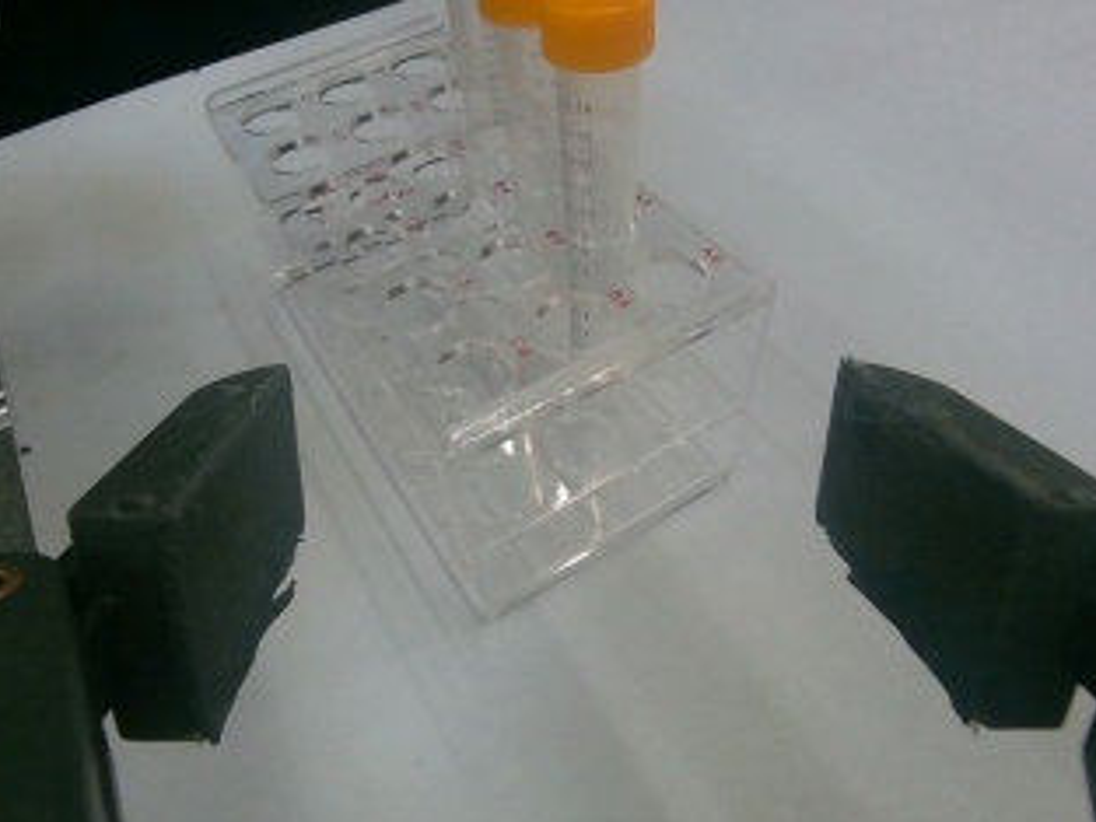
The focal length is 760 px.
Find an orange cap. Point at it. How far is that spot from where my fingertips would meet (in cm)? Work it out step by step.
Where the fingertips would meet: pixel (567, 463), depth ≈ 11.2 cm
Orange cap: pixel (597, 40), depth ≈ 13.4 cm
Ahead = object depth − fingertip depth = 13.4 − 11.2 = 2.2 cm
Right of the fingertips ≈ 0.7 cm
Down from the fingertips ≈ -7.3 cm
Total distance = √(ahead² + right² + down²) = √(2.2² + 0.7² + (-7.3)²) = 7.7 cm
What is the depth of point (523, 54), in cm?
15.6
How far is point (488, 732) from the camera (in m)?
0.176
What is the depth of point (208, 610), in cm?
7.4
